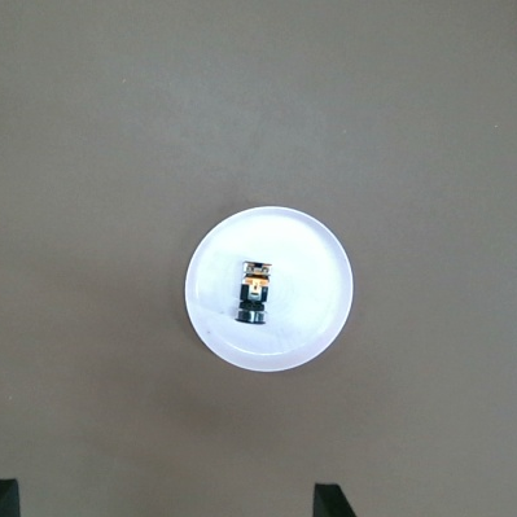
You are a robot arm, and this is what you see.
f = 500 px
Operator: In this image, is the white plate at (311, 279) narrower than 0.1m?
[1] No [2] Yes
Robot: 1
